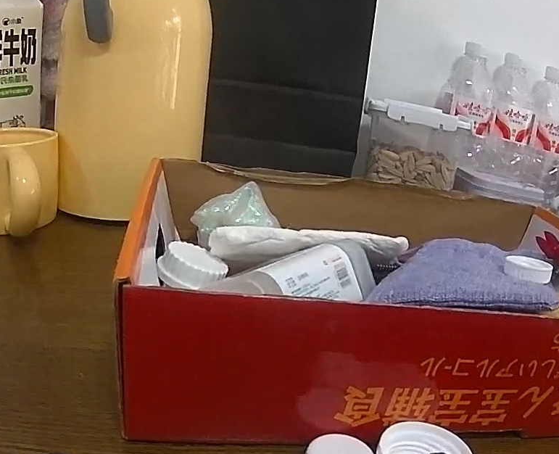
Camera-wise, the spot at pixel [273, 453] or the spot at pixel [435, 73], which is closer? spot at pixel [273, 453]
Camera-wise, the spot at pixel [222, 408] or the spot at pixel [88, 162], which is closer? spot at pixel [222, 408]
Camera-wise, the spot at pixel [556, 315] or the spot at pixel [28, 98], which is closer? spot at pixel [556, 315]
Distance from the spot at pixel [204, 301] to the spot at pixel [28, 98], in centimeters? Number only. 44.3
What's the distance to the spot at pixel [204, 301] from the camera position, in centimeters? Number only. 18.3
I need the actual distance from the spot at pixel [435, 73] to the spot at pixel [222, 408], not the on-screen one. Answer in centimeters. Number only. 61.7
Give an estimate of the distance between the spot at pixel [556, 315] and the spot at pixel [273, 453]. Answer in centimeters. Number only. 16.9
